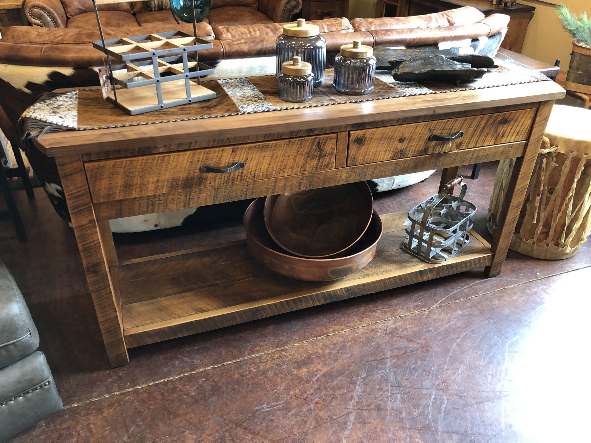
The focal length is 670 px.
Q: Report the longest visible dimension of the rustic wooden sofa table at column 276, row 169. (Unit: m) No need to be exact. Return JSON.
A: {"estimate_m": 1.6}
Q: Check which of the cowhide table runner at column 241, row 99 and the leather sofa cushion at column 278, row 29 is farther from the camera. Return JSON.
A: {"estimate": "leather sofa cushion"}
Q: Tell me the actual length of the cowhide table runner at column 241, row 99. (Unit: m) No need to be exact. Return JSON.
A: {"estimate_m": 1.7}
